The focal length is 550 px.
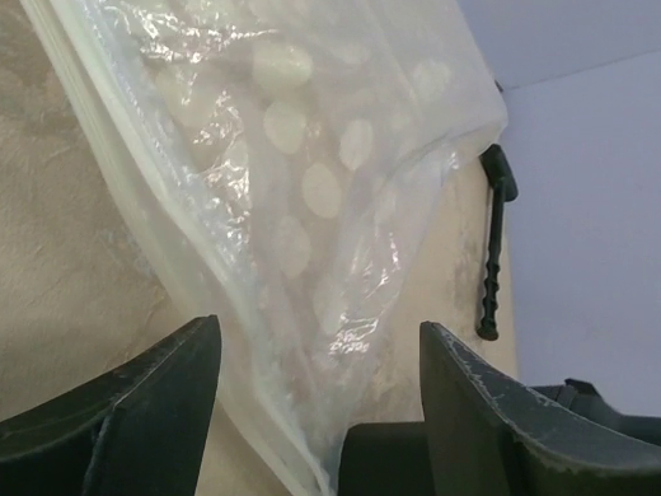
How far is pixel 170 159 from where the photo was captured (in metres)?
0.14

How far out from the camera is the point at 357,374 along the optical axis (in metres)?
0.29

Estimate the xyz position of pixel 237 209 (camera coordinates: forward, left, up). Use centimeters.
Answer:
(22.9, 3.9, 1.6)

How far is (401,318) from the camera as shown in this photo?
1.145 ft

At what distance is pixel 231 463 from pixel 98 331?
7.6 centimetres

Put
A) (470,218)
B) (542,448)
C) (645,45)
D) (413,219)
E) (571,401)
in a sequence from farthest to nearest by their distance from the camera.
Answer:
1. (645,45)
2. (470,218)
3. (413,219)
4. (571,401)
5. (542,448)

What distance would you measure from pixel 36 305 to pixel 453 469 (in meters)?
0.12

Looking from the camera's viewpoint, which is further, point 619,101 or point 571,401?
point 619,101

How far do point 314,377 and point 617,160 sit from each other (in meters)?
0.54

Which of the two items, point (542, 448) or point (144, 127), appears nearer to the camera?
point (542, 448)

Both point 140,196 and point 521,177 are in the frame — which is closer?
point 140,196

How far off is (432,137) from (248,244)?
259 millimetres

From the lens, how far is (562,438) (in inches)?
2.86

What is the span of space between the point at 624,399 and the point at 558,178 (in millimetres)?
267

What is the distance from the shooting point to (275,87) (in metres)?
0.27

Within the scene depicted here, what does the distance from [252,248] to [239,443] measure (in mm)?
78

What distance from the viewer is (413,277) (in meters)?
0.37

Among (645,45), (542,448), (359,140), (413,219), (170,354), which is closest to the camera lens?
(542,448)

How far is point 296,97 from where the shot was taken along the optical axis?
0.28m

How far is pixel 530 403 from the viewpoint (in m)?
0.09

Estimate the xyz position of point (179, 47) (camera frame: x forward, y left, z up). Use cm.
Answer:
(21.3, 5.8, 7.8)

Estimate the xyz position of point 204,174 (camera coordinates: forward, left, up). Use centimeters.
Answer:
(21.5, 4.9, 2.9)

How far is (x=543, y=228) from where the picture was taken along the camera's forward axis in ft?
2.17
